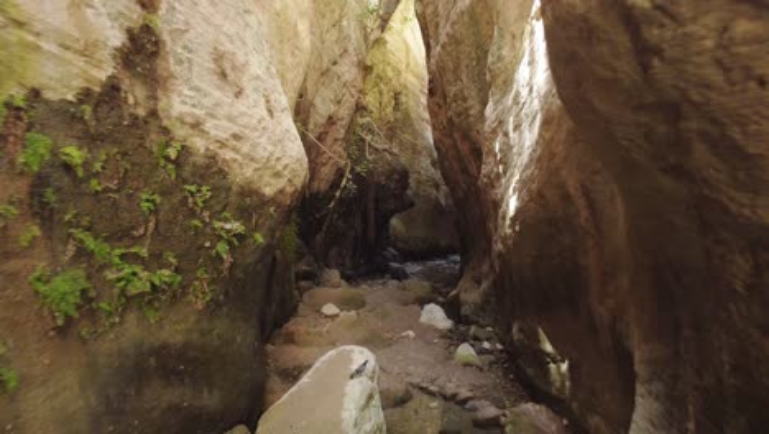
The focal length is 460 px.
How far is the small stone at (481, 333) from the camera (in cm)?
688.7
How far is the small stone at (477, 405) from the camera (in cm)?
493.8
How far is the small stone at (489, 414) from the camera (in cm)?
463.5
